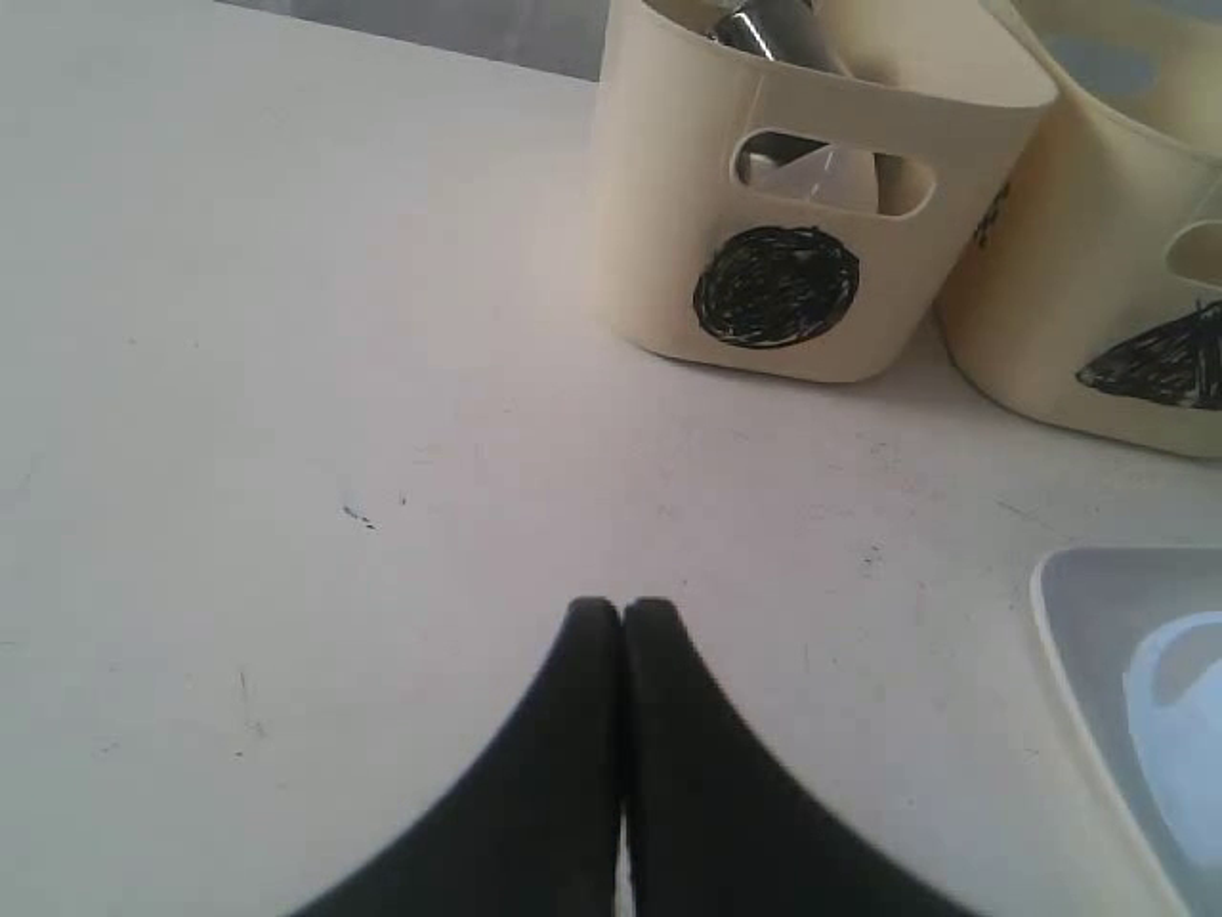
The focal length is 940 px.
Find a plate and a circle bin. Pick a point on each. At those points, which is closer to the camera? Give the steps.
Plate: at (1146, 707), depth ≈ 31.9 cm
Circle bin: at (802, 191), depth ≈ 37.2 cm
Depths: 31.9 < 37.2
Closer: plate
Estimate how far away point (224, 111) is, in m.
0.53
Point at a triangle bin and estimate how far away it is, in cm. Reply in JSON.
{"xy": [1127, 249], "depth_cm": 38.0}
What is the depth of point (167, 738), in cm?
23.6
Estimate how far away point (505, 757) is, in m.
0.08
